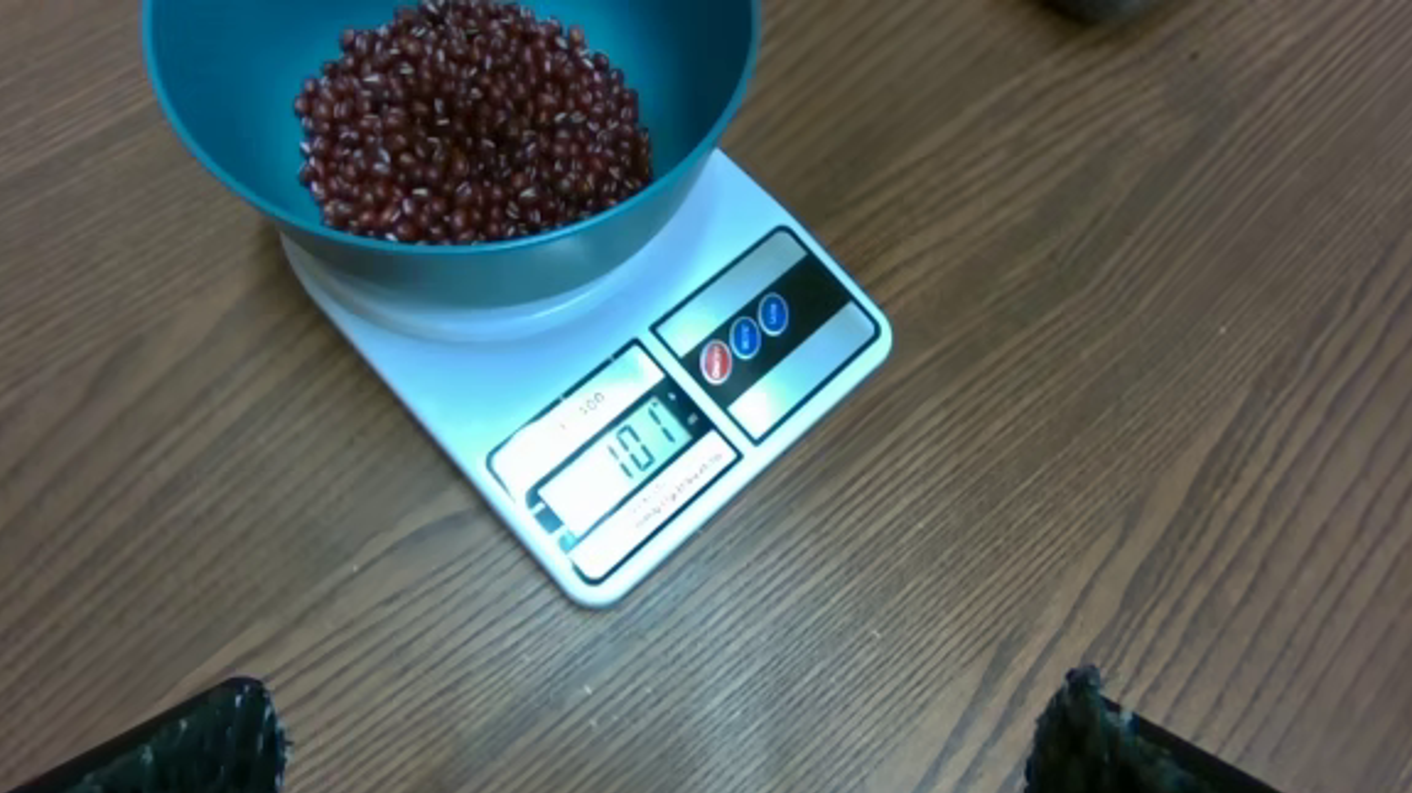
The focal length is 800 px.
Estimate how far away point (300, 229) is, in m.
0.19
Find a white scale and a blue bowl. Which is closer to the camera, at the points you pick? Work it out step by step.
White scale: pixel (615, 396), depth ≈ 27.0 cm
Blue bowl: pixel (234, 50), depth ≈ 24.0 cm
Compare the depths: 24.0 < 27.0
Closer: blue bowl
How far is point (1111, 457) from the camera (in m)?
0.30
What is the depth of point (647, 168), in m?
0.28
